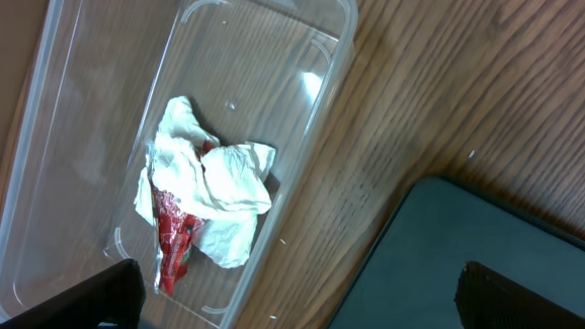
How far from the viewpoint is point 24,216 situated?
0.836 ft

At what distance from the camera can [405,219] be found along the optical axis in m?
0.253

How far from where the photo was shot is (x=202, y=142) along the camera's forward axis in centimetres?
27.7

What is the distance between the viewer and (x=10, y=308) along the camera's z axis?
0.268 meters

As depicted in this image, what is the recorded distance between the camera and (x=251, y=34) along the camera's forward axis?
272mm

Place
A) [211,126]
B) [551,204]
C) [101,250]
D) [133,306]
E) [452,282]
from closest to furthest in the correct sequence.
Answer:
[133,306], [551,204], [452,282], [211,126], [101,250]

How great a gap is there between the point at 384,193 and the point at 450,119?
0.074m

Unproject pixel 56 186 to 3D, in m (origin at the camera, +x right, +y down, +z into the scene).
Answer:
(-0.192, 0.018, 0.269)

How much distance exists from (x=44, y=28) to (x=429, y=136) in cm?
39.4

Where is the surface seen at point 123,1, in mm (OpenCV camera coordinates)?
(-129, -125, 249)

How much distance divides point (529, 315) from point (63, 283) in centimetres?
37.2

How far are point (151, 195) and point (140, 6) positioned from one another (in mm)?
155

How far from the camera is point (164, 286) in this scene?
281 millimetres

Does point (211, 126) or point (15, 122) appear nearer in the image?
point (211, 126)

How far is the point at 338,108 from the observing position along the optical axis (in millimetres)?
260

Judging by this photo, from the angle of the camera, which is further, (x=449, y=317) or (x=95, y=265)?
(x=95, y=265)

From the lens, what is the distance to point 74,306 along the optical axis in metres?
0.069

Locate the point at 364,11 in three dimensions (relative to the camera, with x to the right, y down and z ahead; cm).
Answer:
(5.5, -11.5, 24.3)

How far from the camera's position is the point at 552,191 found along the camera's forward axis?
22.5cm

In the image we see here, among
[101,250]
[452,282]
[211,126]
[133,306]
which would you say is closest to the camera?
[133,306]

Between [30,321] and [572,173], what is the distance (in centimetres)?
28.9

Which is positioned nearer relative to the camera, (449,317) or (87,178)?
(449,317)

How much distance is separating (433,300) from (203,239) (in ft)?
0.659
